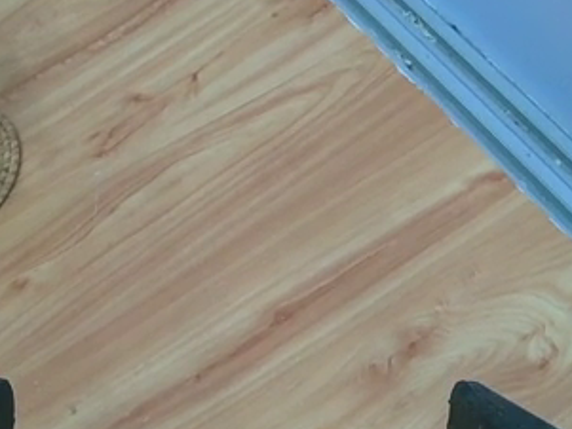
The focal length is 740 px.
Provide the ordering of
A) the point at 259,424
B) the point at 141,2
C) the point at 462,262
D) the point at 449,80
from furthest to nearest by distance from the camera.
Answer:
the point at 141,2
the point at 449,80
the point at 462,262
the point at 259,424

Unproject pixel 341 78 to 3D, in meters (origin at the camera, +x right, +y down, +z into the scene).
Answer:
(0.033, -0.082, 0.466)

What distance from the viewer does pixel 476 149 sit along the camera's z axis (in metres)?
0.43

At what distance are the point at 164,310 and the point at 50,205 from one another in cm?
10.8

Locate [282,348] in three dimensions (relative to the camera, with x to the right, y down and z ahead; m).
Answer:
(-0.002, 0.071, 0.387)

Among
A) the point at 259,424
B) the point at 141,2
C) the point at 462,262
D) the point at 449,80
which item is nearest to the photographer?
the point at 259,424

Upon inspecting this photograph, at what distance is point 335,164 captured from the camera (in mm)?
437

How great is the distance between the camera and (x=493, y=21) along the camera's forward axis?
0.46 metres

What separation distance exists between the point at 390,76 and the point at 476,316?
16.1 cm

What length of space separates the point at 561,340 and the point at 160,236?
22.6 cm

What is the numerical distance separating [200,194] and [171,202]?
0.02 metres

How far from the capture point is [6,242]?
0.45 m

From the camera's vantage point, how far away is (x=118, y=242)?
43.5 centimetres

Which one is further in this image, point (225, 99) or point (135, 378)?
point (225, 99)

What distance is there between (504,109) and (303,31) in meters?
0.14

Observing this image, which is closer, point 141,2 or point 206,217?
point 206,217

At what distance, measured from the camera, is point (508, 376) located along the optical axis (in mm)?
361

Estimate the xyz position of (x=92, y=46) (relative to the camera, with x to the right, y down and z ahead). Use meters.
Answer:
(-0.132, -0.113, 0.513)

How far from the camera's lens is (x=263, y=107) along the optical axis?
465 mm

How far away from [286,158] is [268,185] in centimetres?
2.0

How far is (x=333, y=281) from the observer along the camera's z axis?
1.315ft

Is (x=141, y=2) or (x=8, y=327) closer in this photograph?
(x=8, y=327)

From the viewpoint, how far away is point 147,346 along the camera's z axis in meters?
0.40
